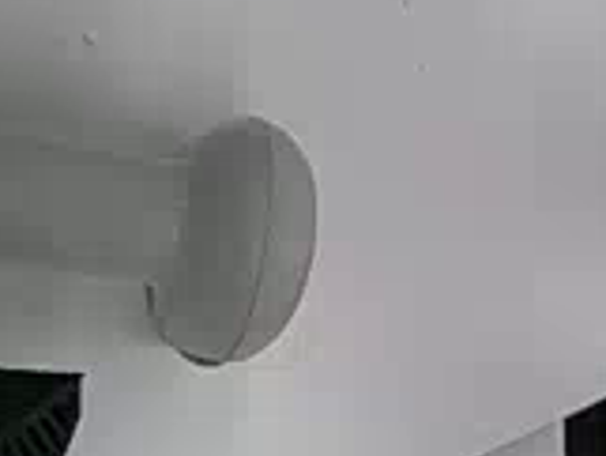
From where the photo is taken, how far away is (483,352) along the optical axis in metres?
0.400

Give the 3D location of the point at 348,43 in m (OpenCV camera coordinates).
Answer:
(0.019, -0.077, 0.334)

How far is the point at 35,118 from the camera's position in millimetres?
245

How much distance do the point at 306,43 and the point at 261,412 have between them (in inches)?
5.52

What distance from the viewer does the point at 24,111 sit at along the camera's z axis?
0.243 meters

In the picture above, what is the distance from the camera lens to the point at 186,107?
0.921 ft

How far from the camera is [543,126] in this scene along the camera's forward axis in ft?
1.441

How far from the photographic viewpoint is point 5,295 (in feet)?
0.800

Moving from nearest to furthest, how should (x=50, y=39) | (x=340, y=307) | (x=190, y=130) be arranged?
1. (x=50, y=39)
2. (x=190, y=130)
3. (x=340, y=307)

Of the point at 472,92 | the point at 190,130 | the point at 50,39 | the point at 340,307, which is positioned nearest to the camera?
the point at 50,39

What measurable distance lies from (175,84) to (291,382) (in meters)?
0.119

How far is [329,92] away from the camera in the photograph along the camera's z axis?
327 millimetres

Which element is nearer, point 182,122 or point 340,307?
point 182,122

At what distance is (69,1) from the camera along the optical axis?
25.2 cm

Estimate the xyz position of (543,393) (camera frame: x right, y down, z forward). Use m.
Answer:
(0.129, 0.088, 0.435)

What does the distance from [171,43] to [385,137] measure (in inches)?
4.39

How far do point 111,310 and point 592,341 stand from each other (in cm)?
31.2

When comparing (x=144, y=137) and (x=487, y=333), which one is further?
(x=487, y=333)

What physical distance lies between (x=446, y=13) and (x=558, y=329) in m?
0.187

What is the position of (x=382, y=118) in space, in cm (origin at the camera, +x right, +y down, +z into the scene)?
(3.4, -4.7, 34.9)

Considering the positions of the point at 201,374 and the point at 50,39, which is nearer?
the point at 50,39

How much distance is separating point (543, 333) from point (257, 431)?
7.74 inches

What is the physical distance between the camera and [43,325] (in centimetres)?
25.1
